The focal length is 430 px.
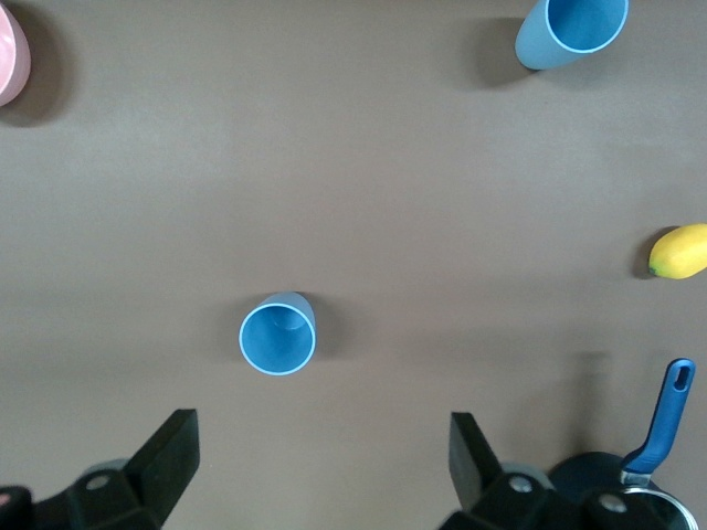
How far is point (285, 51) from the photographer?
1.613 feet

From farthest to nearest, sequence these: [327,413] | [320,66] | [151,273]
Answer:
[327,413], [151,273], [320,66]

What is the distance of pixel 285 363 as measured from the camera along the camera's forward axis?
1.524 feet

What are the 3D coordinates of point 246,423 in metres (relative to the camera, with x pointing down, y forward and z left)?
(0.213, 0.578, 0.148)

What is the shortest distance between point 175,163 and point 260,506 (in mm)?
480

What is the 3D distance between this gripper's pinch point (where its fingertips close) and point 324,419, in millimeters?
443

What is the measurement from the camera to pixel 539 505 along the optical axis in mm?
97

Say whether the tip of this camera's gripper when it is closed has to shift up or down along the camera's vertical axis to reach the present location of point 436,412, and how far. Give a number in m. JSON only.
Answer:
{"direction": "down", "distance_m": 0.139}

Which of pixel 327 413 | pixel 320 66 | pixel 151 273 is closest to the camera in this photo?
pixel 320 66

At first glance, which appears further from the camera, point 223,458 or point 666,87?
point 223,458

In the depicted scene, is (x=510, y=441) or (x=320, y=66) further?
(x=510, y=441)

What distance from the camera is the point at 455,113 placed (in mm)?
509

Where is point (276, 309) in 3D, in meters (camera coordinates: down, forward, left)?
(0.054, 0.540, 0.100)

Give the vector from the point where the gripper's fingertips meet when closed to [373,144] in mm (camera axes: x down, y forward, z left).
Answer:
(-207, 350, -32)

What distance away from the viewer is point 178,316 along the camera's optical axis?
547 millimetres

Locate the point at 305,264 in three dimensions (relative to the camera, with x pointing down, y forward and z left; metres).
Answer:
(-0.003, 0.539, 0.064)

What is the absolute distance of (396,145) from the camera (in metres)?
0.52

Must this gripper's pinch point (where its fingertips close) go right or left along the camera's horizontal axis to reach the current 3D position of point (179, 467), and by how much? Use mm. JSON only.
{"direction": "left", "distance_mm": 45}

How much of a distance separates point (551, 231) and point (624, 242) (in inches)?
3.85

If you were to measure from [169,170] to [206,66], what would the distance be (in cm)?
12.8

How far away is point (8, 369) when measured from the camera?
21.80 inches

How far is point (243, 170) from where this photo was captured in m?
0.52

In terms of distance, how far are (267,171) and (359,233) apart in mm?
134

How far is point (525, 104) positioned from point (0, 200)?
0.64 m

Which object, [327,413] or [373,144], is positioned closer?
[373,144]

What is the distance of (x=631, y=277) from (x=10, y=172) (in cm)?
78.5

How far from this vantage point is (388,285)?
54.7cm
